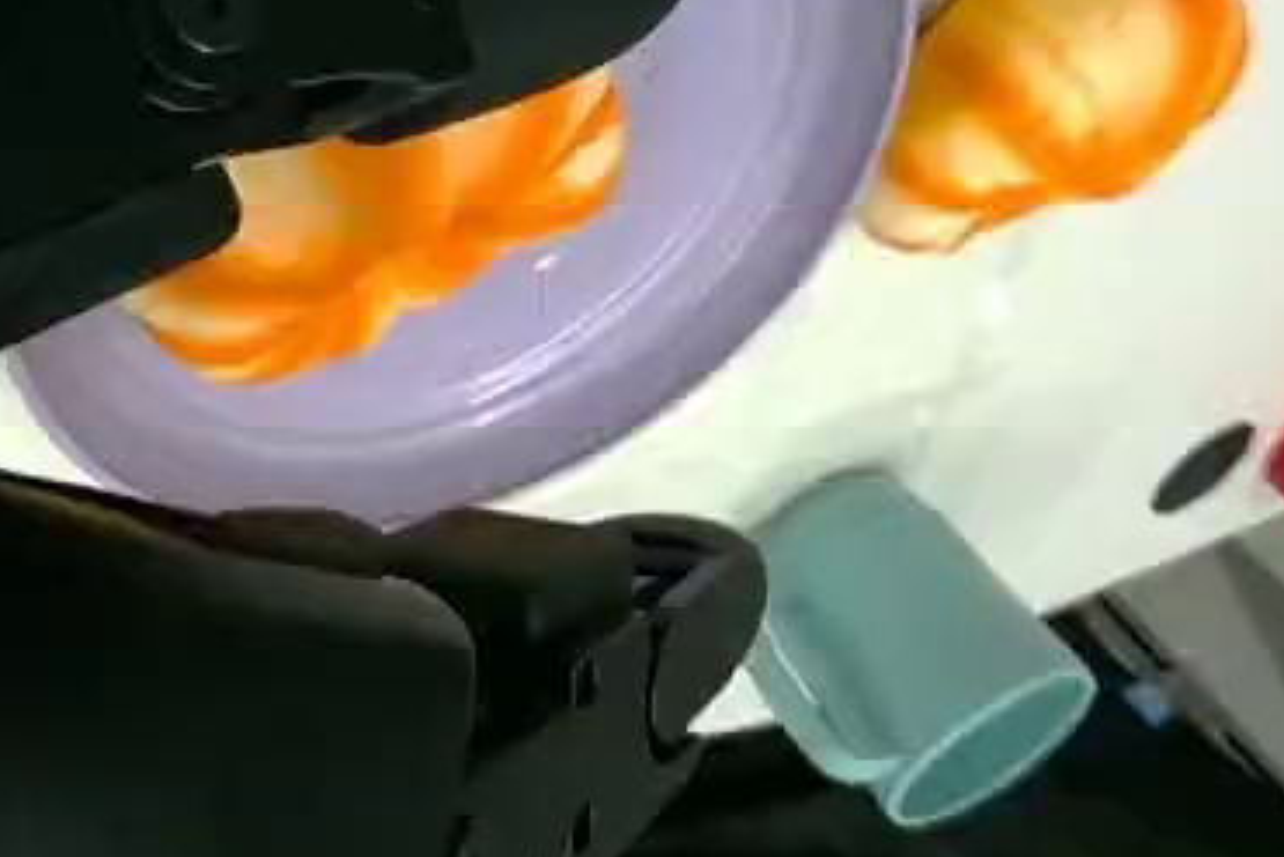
### I'm about to grab the teal mug. How wide is it? Roughly is fine.
83 mm

